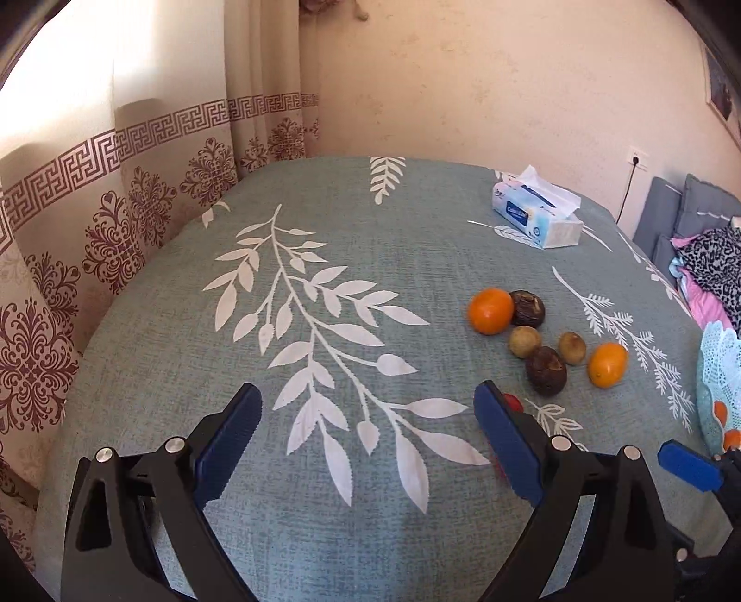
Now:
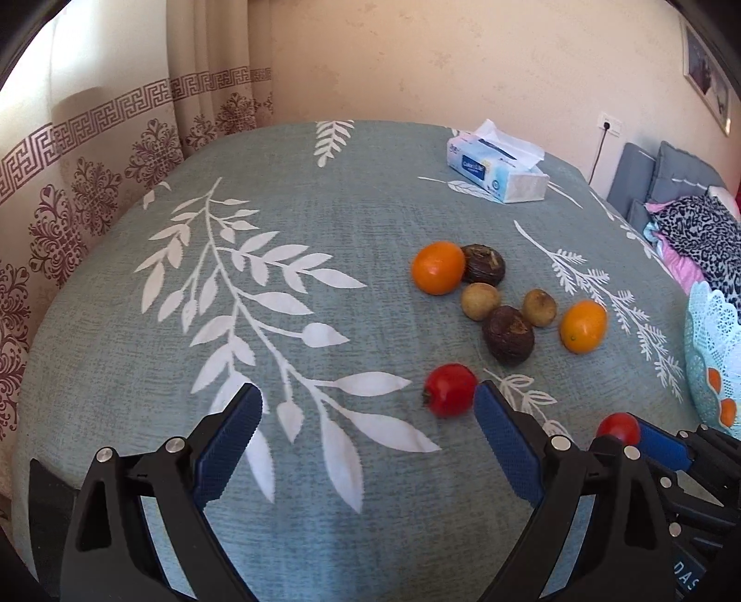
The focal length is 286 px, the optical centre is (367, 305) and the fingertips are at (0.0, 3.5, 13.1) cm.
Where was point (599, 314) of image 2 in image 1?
[621, 354]
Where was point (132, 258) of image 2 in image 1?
[199, 276]
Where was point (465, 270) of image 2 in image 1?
[513, 314]
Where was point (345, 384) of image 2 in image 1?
[415, 407]
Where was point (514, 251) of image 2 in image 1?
[552, 296]
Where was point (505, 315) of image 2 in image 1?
[545, 354]
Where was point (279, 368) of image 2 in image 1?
[358, 392]
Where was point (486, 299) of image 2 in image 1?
[530, 340]
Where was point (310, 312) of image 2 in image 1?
[383, 344]
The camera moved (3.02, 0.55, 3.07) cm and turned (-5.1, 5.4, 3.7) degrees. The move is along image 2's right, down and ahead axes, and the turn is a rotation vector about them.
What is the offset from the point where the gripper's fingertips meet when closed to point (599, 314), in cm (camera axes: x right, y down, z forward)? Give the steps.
Match in image 1: (621, 354)
Lens distortion: too large to triangulate
Depth by eye ≈ 15.5 cm
Right of the camera ≈ 16.8 cm
Down from the camera ≈ 0.6 cm
From the fingertips = (right, down, depth) − fingertips = (16.8, 0.6, 15.5) − (0.0, 3.5, 13.1) = (16.8, -2.9, 2.4) cm
Between the fingers? no
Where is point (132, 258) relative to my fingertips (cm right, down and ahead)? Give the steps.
Match in image 1: (199, 276)
Lens distortion: too large to triangulate
Depth by eye ≈ 20.4 cm
Right of the camera ≈ -22.7 cm
Down from the camera ≈ -4.6 cm
From the fingertips = (right, down, depth) − fingertips = (-22.7, -4.6, 20.4) − (0.0, 3.5, 13.1) = (-22.7, -8.1, 7.3) cm
Between the fingers? no
